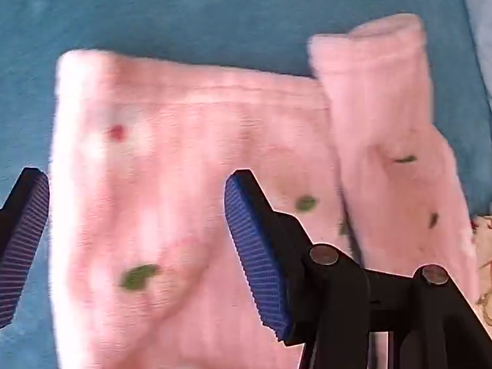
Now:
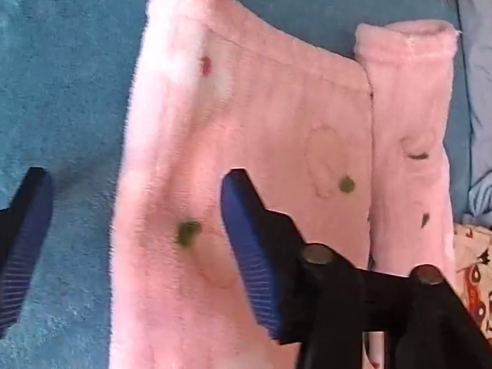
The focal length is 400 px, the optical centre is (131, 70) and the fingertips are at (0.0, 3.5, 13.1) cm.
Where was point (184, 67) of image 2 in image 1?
[96, 143]
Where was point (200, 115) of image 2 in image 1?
[121, 176]
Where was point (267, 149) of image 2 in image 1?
[210, 183]
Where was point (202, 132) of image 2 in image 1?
[129, 188]
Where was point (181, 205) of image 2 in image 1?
[114, 256]
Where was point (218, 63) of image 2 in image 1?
[133, 126]
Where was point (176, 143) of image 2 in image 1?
[99, 206]
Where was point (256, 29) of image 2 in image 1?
[174, 80]
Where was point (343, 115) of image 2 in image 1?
[298, 134]
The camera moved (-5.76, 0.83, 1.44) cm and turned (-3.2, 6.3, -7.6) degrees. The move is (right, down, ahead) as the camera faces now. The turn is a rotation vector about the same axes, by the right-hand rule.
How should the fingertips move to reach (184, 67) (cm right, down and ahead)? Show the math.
Match in image 1: (96, 143)
Lens distortion: small
Without the rotation = (96, 143) rotated by (3.2, -6.3, 7.6) degrees = (44, 113)
Disparity in x = 44 - 184 = -140 px
Pixels from centre = 44 - 131 = -87 px
Depth = (focal length · move right - pixels from centre · move ahead) / disparity = (400 · (-5.76) - (-87) · 1.44) / (-140) = (-2304 - (-125.28)) / (-140) = -2178.72 / (-140) = 15.6 cm
Right of the camera = (x - centre x) · depth / focal length = (184 - 131) · 15.6 / 400 = 2.1 cm
Down from the camera = (y - centre y) · depth / focal length = (67 - 70) · 15.6 / 400 = -0.1 cm
Offset = (right, down, depth) - fingertips = (2.1, -0.1, 15.6) - (0.0, 3.5, 13.1) = (2.1, -3.6, 2.5) cm
Between the fingers? no
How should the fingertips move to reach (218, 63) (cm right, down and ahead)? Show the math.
Match in image 1: (133, 126)
Lens distortion: small
Without the rotation = (133, 126) rotated by (3.2, -6.3, 7.6) degrees = (83, 101)
Disparity in x = 83 - 218 = -135 px
Pixels from centre = 83 - 131 = -48 px
Depth = (focal length · move right - pixels from centre · move ahead) / disparity = (400 · (-5.76) - (-48) · 1.44) / (-135) = (-2304 - (-69.12)) / (-135) = -2234.88 / (-135) = 16.6 cm
Right of the camera = (x - centre x) · depth / focal length = (218 - 131) · 16.6 / 400 = 3.6 cm
Down from the camera = (y - centre y) · depth / focal length = (63 - 70) · 16.6 / 400 = -0.3 cm
Offset = (right, down, depth) - fingertips = (3.6, -0.3, 16.6) - (0.0, 3.5, 13.1) = (3.6, -3.8, 3.5) cm
Between the fingers? no
